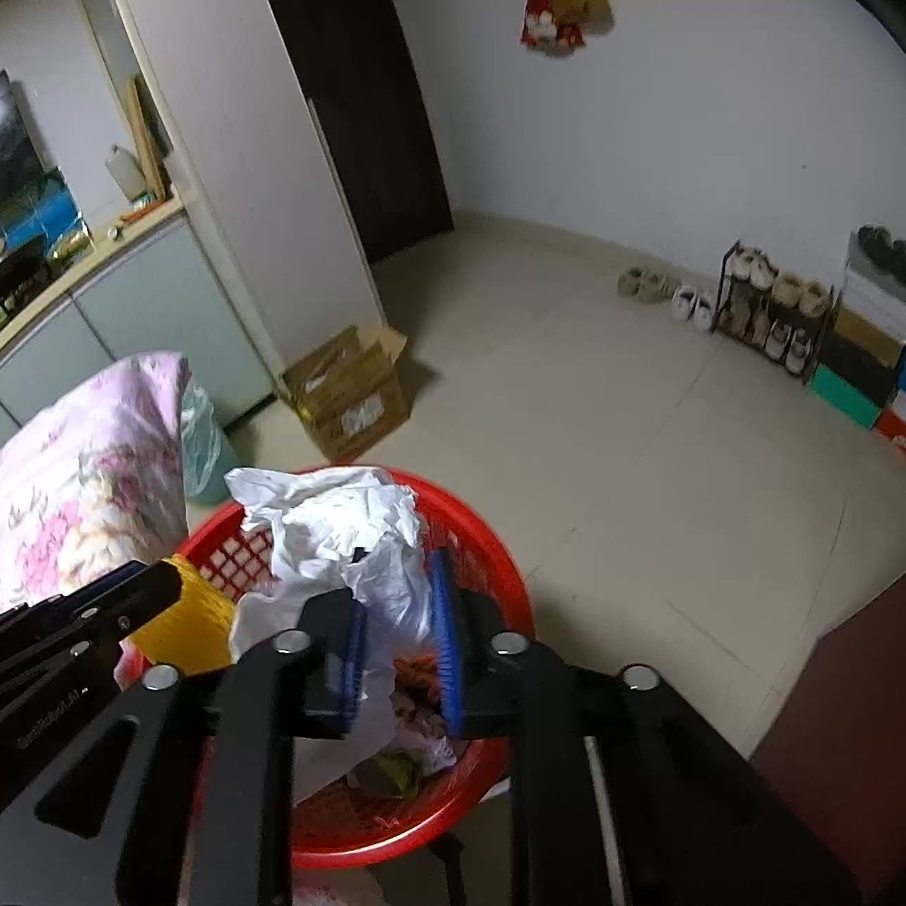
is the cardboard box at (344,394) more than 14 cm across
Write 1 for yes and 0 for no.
1
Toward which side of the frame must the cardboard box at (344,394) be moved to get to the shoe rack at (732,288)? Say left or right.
right
